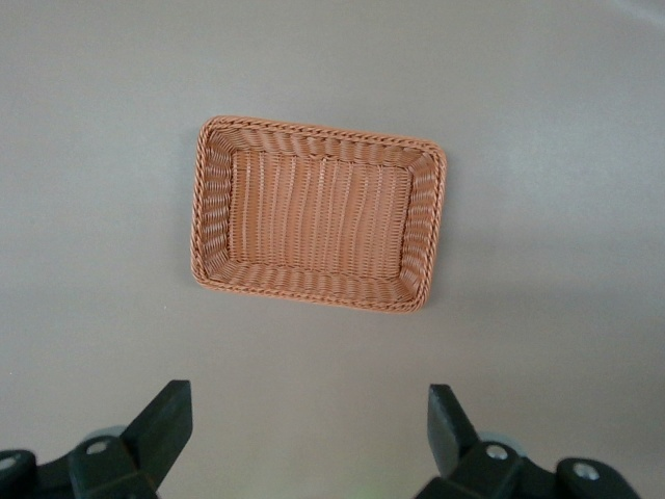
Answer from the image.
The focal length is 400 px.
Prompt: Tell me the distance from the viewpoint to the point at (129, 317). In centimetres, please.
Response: Close to 65.7 cm.

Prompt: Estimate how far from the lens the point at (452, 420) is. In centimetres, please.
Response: 12.2 cm, roughly.

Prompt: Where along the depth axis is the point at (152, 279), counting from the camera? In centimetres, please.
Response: Somewhere near 64.7 cm.

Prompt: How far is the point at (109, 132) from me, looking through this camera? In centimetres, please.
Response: Looks like 61.6 cm.

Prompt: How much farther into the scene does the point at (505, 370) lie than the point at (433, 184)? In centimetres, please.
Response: That's about 9.5 cm.

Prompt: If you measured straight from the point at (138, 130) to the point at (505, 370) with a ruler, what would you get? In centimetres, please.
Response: The distance is about 69.4 cm.

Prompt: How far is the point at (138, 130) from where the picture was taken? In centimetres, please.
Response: 61.5 cm or so.

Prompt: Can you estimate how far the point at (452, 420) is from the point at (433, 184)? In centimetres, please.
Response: They're about 47.1 cm apart.

